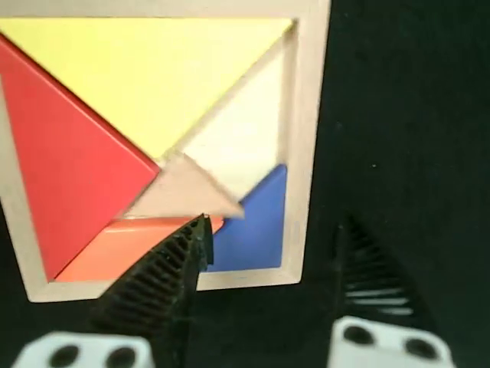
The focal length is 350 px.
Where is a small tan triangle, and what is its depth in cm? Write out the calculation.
Location: (184, 192)
Edges: (181, 152), (182, 216)
Size in the image = sqrt((182 - 181)^2 + (216 - 152)^2) = 64 px
Actual size ≈ 3.0 cm
Distance from the camera = focal length * actual size / size in the image = 350 * 3.0 / 64 = 16.4 cm
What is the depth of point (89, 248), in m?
0.156
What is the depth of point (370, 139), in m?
0.156
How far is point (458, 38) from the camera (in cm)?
14.5
